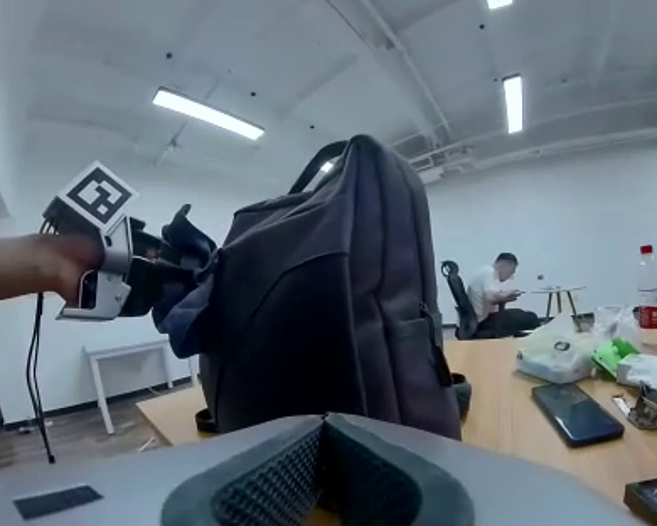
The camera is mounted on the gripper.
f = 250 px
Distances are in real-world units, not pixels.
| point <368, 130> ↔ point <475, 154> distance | 1.9 m |
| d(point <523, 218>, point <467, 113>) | 1.9 m |
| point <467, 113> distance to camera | 3.6 m |
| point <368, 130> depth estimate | 3.9 m |
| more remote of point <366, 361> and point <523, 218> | Point <523, 218> |
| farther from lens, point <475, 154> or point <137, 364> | Point <475, 154> |
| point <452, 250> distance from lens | 4.3 m |
